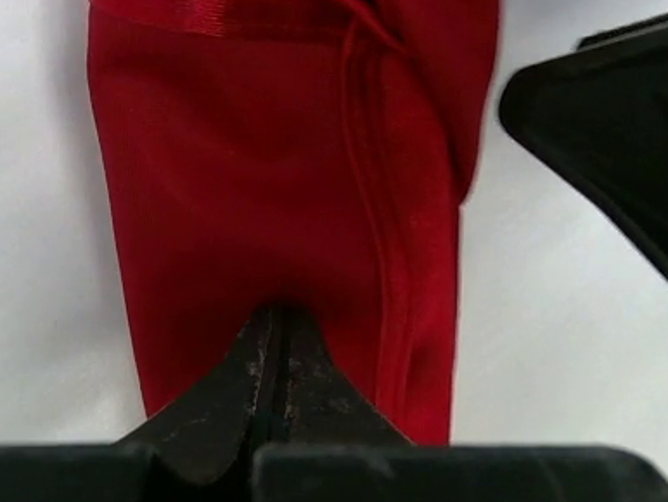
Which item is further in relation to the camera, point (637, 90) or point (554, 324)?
point (554, 324)

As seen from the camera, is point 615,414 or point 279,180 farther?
point 615,414

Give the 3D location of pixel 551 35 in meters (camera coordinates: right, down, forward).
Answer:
(0.058, -0.057, 0.181)

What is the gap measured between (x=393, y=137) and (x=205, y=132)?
0.040 meters

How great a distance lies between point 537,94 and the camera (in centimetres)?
13.2

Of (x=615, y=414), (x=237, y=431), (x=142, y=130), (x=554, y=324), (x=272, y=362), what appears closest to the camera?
(x=237, y=431)

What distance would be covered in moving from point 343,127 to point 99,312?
0.069m

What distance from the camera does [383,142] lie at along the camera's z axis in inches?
5.77

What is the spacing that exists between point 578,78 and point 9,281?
4.75 inches

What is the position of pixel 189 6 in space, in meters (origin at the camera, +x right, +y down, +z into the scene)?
(-0.027, -0.046, 0.126)

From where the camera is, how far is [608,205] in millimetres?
125

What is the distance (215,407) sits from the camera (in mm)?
89

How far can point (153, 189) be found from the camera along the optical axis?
13.8 centimetres

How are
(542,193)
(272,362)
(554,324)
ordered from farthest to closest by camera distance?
(554,324)
(542,193)
(272,362)

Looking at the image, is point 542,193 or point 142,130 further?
point 542,193

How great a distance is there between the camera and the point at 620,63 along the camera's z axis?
11.9 centimetres

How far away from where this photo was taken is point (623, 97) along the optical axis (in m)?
0.120

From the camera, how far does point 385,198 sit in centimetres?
14.9

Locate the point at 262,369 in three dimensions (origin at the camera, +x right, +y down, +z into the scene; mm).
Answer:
(-11, 18, 105)

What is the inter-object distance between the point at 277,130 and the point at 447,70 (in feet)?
0.127

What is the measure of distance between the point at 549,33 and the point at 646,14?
3.6cm

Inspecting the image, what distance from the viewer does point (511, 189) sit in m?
0.195
